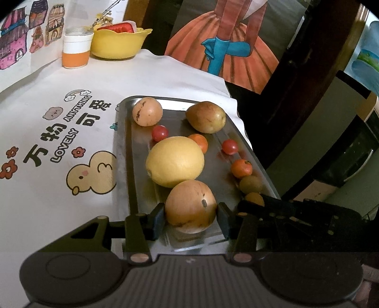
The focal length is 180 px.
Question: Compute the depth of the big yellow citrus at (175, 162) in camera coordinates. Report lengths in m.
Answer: Approx. 0.166 metres.

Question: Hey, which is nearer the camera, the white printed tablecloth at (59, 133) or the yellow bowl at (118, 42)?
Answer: The white printed tablecloth.

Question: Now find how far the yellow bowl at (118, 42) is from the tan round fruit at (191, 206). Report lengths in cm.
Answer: Approx. 47.6 centimetres.

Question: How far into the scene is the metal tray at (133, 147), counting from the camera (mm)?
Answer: Approx. 225 millimetres.

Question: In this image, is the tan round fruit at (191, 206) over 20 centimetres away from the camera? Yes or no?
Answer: No.

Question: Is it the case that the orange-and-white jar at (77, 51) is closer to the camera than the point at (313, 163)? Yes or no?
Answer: Yes.

